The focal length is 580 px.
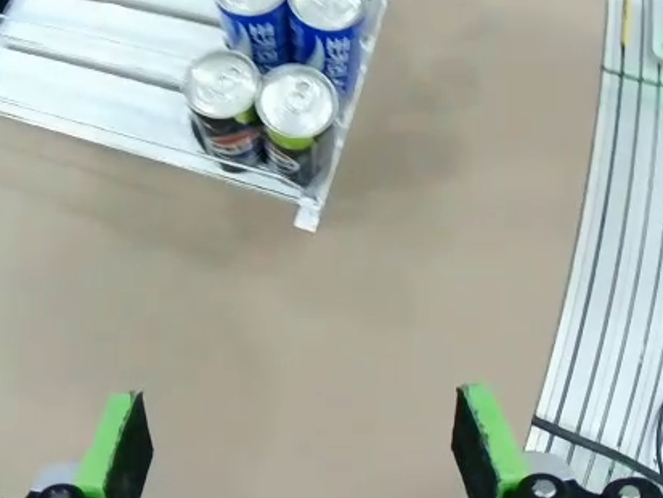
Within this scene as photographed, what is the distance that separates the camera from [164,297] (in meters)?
0.47

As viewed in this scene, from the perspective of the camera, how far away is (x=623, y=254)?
0.63 meters

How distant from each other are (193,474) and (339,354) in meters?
0.16

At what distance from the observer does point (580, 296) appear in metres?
0.61

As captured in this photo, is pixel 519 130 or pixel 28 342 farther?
pixel 519 130

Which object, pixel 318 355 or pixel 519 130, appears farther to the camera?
pixel 519 130

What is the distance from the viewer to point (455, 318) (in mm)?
474

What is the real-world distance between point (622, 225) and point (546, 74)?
229 mm

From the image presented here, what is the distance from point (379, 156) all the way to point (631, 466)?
421 mm

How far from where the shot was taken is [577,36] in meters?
0.53

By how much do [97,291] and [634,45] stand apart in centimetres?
72.4

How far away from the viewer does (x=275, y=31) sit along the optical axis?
389 mm

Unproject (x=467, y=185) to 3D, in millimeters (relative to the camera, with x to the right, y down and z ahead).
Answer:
(120, -55, 495)

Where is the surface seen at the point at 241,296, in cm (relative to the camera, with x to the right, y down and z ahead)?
(-7.4, 3.9, 47.1)

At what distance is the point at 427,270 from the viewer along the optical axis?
0.48 metres

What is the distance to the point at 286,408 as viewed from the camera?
0.46 meters

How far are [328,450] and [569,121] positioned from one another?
36.9 cm

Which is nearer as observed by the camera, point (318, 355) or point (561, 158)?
point (318, 355)

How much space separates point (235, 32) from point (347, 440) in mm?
326

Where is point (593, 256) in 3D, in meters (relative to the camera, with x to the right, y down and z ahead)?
(0.304, 0.011, 0.625)

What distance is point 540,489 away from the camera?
0.331 feet
